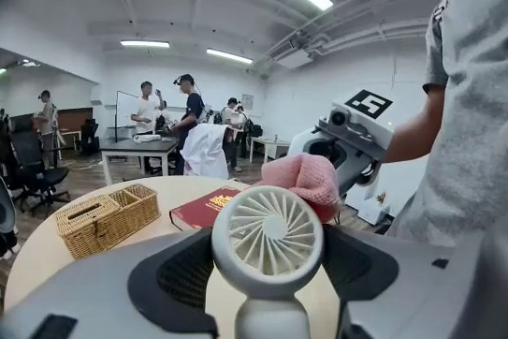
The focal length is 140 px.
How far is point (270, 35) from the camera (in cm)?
293.4
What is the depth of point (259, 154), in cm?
510.0
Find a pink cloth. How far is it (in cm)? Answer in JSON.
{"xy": [307, 174], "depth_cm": 9.5}
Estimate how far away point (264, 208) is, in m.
0.080
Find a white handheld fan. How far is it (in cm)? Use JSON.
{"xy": [268, 234], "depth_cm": 7.0}
